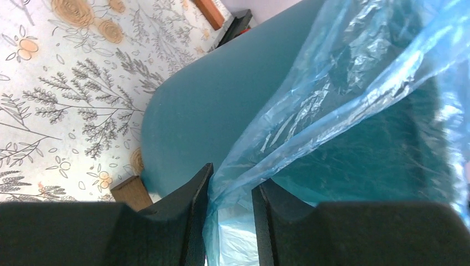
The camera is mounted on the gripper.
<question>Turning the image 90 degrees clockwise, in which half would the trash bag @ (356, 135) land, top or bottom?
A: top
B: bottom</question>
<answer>B</answer>
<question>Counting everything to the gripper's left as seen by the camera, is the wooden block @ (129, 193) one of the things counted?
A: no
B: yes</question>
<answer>B</answer>
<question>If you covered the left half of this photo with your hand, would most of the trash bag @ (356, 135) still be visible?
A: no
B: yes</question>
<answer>B</answer>
